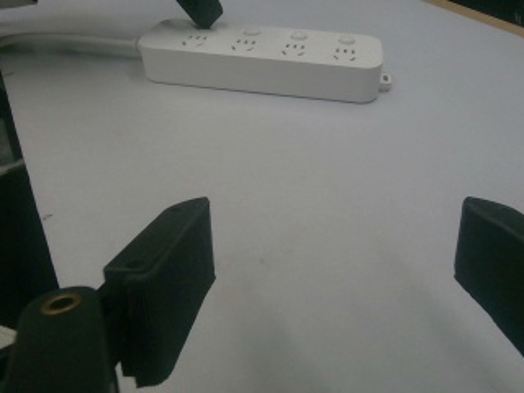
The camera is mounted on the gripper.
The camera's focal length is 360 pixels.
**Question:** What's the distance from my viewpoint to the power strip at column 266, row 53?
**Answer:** 28.5 cm

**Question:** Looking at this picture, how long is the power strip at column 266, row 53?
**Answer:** 19.7 cm

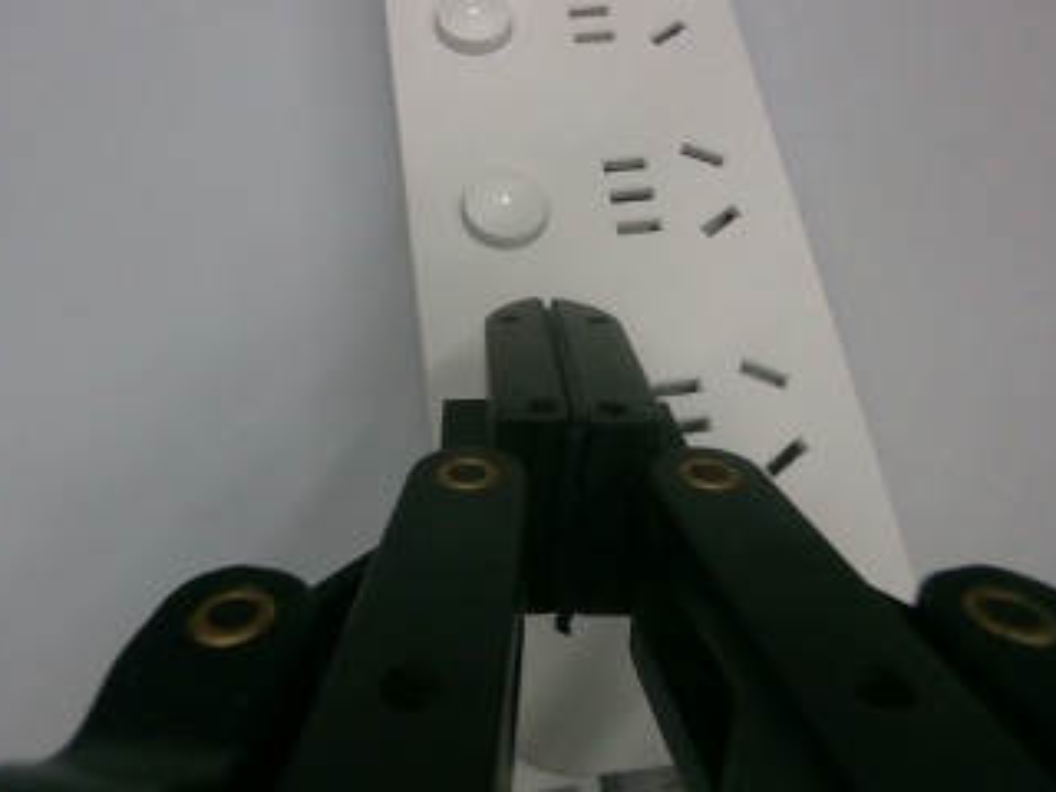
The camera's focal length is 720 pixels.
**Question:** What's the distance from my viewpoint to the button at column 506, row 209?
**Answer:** 12.4 cm

